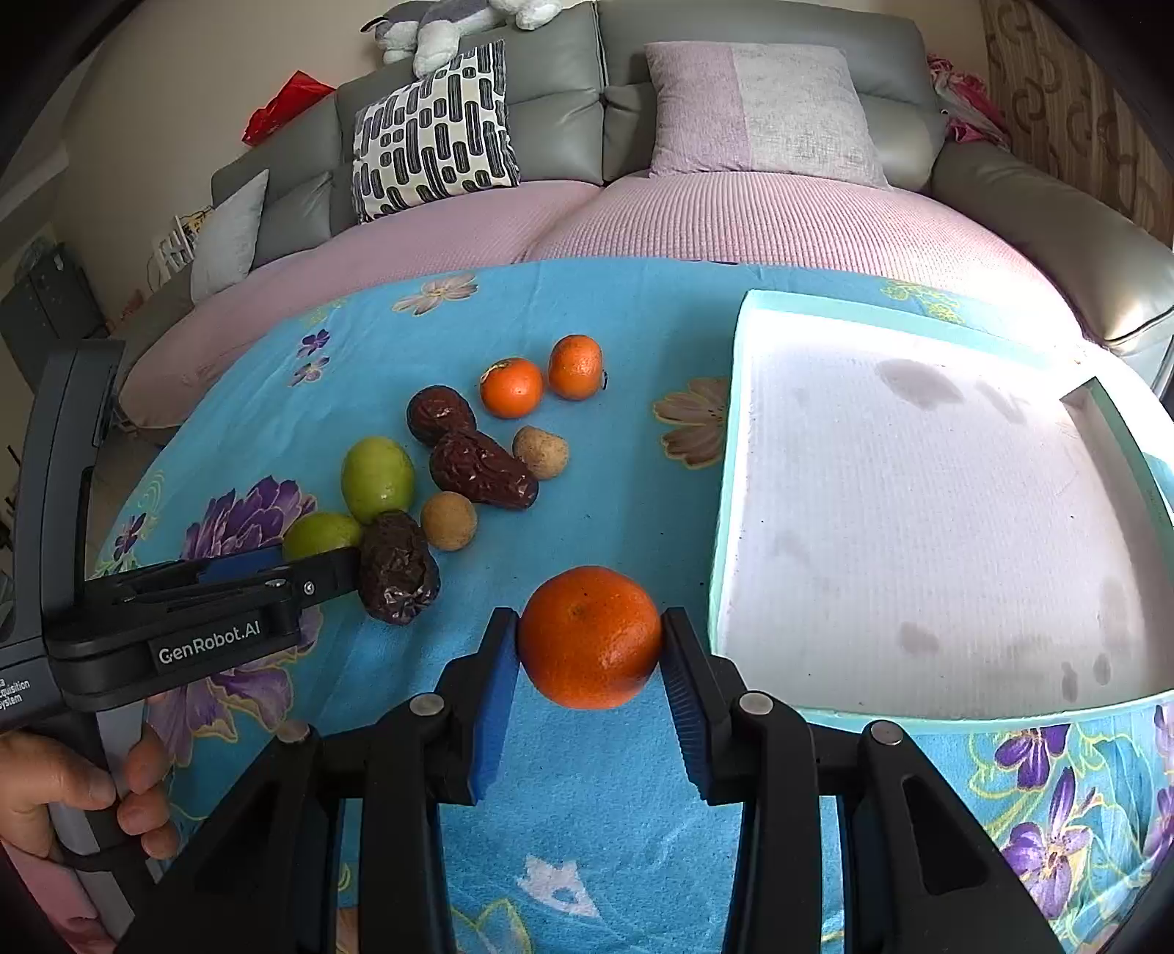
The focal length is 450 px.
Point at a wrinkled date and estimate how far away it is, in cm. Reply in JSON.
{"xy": [470, 465], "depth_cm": 19.4}
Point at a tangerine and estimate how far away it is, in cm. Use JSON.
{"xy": [588, 630], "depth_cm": 10.4}
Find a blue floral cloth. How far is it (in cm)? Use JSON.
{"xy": [593, 846], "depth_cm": 11.1}
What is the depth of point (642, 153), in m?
0.706
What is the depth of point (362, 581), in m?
0.159
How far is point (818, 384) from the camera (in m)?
0.218
